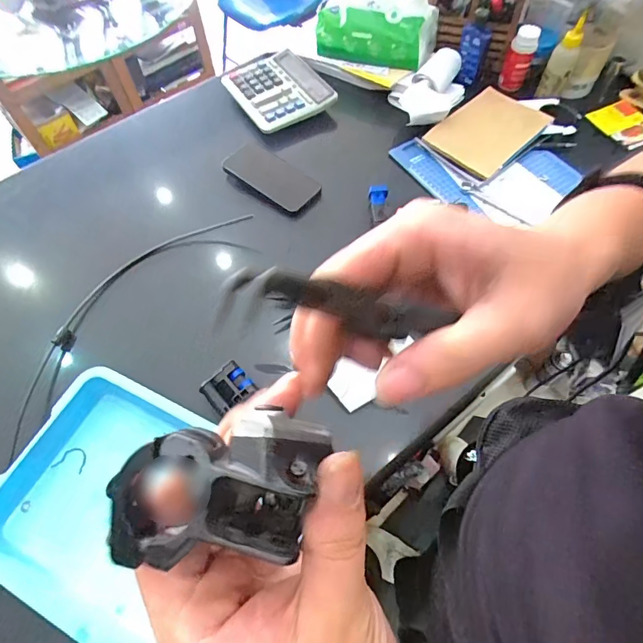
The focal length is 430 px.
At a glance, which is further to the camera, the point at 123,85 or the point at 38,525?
the point at 123,85

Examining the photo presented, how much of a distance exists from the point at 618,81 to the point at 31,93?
1833mm

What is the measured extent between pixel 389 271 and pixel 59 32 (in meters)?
2.104

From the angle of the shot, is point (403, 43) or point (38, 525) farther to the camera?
point (403, 43)

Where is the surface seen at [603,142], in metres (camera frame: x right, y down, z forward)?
(0.494, -0.314, 0.759)

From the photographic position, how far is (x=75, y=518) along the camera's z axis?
512 millimetres

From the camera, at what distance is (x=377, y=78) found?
798 mm

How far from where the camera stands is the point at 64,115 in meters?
1.635

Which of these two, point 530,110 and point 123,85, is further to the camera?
point 123,85

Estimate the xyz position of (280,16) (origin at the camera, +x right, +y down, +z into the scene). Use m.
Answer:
(-0.183, -1.356, 1.923)

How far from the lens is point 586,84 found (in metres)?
0.813

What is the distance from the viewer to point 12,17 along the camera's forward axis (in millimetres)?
1589

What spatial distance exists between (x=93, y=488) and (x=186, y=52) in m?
1.767

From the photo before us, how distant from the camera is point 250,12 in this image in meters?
1.916

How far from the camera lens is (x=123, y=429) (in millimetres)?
538

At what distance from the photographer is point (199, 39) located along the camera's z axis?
1.699 meters

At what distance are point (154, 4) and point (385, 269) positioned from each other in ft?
6.431

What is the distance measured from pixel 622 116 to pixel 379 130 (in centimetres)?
44.7

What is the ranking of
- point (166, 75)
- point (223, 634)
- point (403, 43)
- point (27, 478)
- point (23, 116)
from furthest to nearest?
point (166, 75) → point (23, 116) → point (403, 43) → point (27, 478) → point (223, 634)

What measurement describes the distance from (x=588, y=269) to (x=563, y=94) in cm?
81.7

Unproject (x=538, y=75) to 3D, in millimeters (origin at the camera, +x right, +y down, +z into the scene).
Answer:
(418, -475, 833)

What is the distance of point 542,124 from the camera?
30.94 inches

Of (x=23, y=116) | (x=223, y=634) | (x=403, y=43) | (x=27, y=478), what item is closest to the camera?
(x=223, y=634)
